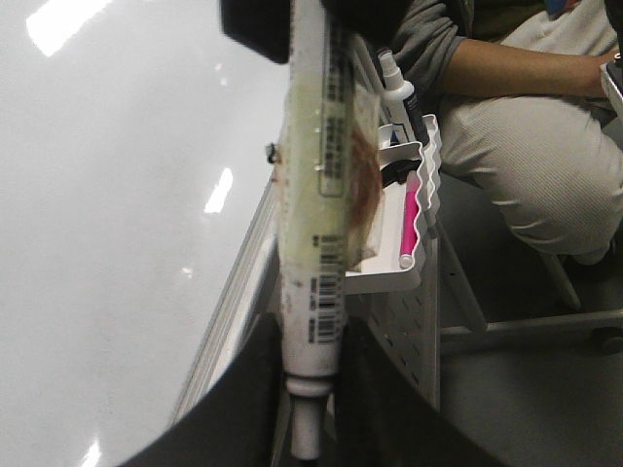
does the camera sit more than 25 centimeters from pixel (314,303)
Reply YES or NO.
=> NO
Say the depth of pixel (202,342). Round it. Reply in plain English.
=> It's about 24 centimeters away.
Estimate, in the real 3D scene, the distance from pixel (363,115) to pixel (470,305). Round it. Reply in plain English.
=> 99 centimeters
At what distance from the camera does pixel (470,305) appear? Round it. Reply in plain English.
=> I'd say 103 centimeters.
